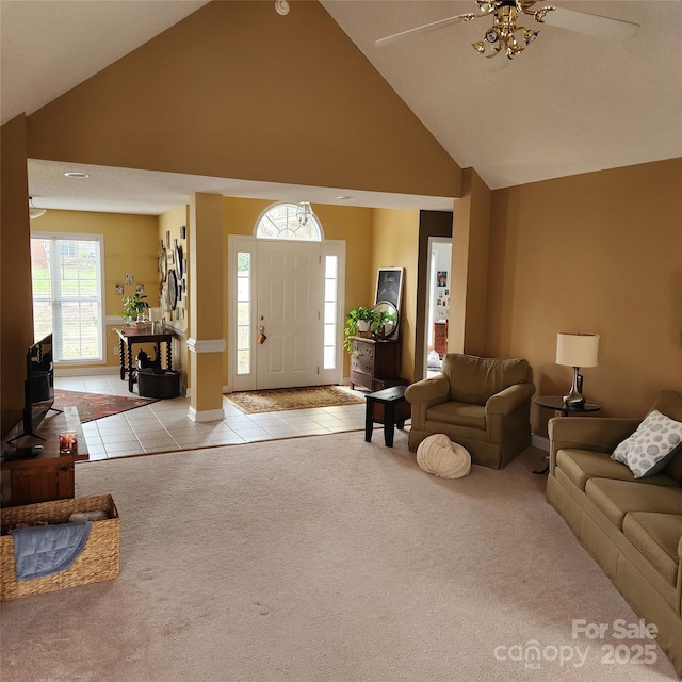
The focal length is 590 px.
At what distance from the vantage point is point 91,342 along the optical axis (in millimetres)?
8539

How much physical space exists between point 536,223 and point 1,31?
4.28 meters

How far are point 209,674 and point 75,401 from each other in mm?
5225

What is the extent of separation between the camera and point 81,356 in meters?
8.49

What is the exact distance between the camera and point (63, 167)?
14.9 ft

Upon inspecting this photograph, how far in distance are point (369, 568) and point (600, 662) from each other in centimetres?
120

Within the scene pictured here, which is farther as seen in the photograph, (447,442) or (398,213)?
(398,213)

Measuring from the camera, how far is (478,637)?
2635 millimetres

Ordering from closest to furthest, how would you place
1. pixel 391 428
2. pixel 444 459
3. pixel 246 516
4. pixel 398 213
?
pixel 246 516, pixel 444 459, pixel 391 428, pixel 398 213

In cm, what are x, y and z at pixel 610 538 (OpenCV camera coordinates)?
(142, 105, 312)

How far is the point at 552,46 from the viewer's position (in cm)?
393

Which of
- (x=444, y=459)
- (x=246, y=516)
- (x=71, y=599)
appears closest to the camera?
(x=71, y=599)

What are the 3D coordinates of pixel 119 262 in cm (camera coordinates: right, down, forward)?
(-319, -113, 848)

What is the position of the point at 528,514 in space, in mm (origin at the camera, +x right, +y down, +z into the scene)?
(1259, 1166, 3965)

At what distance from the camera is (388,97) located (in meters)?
5.32

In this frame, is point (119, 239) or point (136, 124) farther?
point (119, 239)

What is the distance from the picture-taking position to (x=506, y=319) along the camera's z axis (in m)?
5.73

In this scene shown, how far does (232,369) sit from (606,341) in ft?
15.3

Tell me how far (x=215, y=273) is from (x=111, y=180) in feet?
4.23

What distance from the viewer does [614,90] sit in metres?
3.96

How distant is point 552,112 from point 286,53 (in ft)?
7.12

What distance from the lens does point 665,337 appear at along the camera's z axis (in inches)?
167

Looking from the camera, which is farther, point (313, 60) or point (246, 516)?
point (313, 60)
